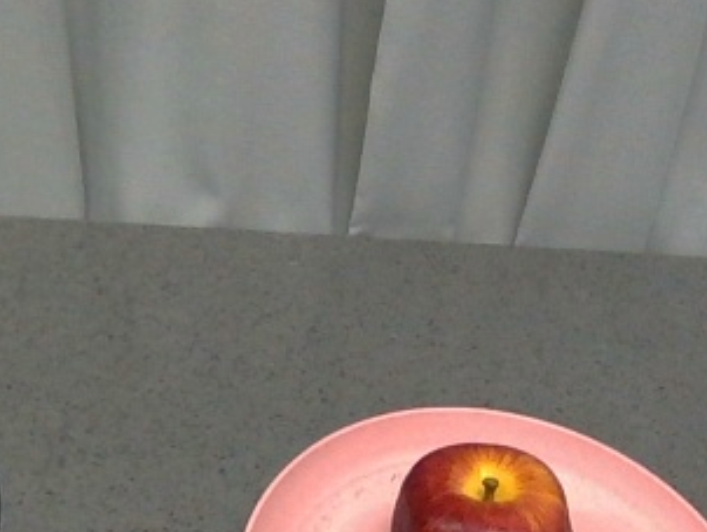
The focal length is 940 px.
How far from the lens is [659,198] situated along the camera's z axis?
705mm

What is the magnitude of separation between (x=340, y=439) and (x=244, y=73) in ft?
0.935

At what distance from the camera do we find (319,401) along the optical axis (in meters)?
0.540

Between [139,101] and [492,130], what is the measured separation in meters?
0.251

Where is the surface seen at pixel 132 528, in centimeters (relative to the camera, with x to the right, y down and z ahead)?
(-10.8, 12.7, 44.4)

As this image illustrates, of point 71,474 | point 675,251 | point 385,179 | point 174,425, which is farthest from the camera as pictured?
point 675,251

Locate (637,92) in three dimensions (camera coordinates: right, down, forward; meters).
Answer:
(0.192, -0.117, 0.652)

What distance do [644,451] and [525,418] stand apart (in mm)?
81

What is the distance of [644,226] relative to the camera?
714 millimetres

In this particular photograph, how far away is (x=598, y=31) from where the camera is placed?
2.032 feet

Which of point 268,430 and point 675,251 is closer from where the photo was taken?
point 268,430

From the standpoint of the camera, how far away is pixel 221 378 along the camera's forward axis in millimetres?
551

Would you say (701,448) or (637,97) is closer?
(701,448)

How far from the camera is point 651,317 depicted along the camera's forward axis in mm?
652

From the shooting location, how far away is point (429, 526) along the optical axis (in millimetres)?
373

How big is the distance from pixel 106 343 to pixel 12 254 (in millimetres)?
130

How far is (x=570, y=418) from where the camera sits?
1.805 ft

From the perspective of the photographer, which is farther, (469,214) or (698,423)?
(469,214)

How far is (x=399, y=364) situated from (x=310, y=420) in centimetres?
7.9

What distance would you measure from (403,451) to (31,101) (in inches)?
14.51

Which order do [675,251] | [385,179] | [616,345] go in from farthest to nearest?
[675,251] → [385,179] → [616,345]

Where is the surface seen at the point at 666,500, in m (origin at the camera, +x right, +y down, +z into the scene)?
(0.152, 0.115, 0.462)

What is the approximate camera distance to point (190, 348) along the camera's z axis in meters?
0.573
